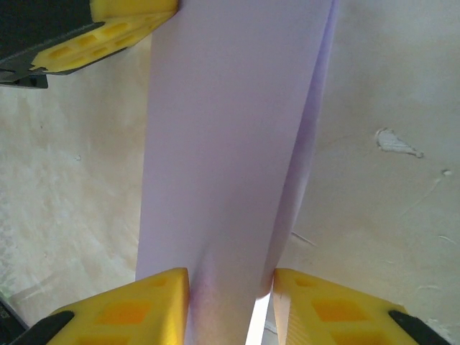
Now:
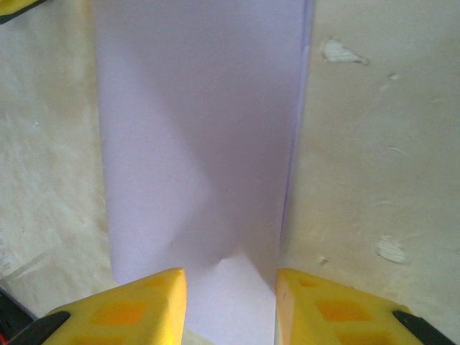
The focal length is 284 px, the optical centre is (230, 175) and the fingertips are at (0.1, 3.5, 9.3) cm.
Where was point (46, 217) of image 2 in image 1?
[72, 246]
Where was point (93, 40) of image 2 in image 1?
[146, 93]
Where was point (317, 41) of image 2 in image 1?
[372, 129]
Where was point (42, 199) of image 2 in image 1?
[71, 228]
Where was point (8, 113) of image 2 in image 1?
[49, 144]
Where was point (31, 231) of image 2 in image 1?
[54, 257]
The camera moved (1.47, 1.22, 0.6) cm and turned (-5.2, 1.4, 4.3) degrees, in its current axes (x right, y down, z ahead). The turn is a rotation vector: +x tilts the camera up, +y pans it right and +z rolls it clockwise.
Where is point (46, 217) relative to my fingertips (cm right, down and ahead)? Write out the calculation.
Same point in image 1: (72, 246)
Lens distortion: small
Without the rotation = (72, 246) rotated by (5.2, -1.4, -4.3) degrees = (71, 232)
Shift in x = 71 − 46 = 25 px
Pixels from centre = 71 − 230 = -159 px
Depth = (focal length × move right − pixels from centre × move ahead) / shift = (284 × 1.47 − (-159) × 0.6) / 25 = (417.48 − (-95.4)) / 25 = 512.88 / 25 = 20.5 cm
Right of the camera ≈ -13.5 cm
Down from the camera ≈ 3.1 cm
Offset = (right, down, depth) − fingertips = (-13.5, 3.1, 20.5) − (0.1, 3.5, 9.3) = (-13.6, -0.4, 11.2) cm
Would closing now pinch that exact spot? no
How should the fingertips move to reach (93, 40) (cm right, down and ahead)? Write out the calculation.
Same point in image 1: (146, 93)
Lens distortion: small
Without the rotation = (146, 93) rotated by (5.2, -1.4, -4.3) degrees = (129, 71)
Shift in x = 129 − 93 = 36 px
Pixels from centre = 129 − 230 = -101 px
Depth = (focal length × move right − pixels from centre × move ahead) / shift = (284 × 1.47 − (-101) × 0.6) / 36 = (417.48 − (-60.6)) / 36 = 478.08 / 36 = 13.3 cm
Right of the camera = (x − centre x) × depth / focal length = (93 − 230) × 13.3 / 284 = -6.4 cm
Down from the camera = (y − centre y) × depth / focal length = (40 − 175) × 13.3 / 284 = -6.3 cm
Offset = (right, down, depth) − fingertips = (-6.4, -6.3, 13.3) − (0.1, 3.5, 9.3) = (-6.5, -9.8, 4.0) cm
Would closing now pinch that exact spot? no
